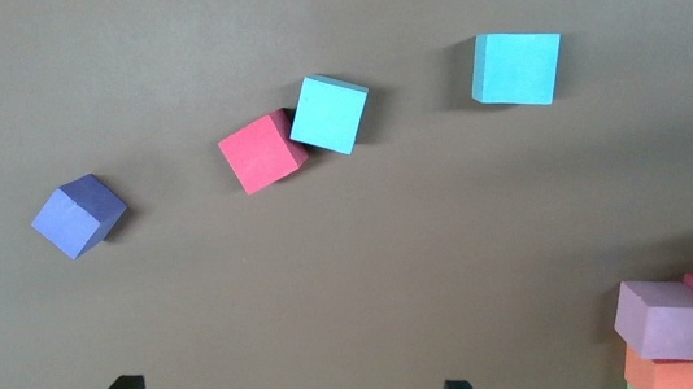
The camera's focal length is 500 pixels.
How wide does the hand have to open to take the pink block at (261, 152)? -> 6.3 centimeters
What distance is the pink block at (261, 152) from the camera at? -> 48.6 centimeters
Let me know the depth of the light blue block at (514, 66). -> 43.6 centimeters
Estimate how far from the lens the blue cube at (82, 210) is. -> 52.9 centimeters
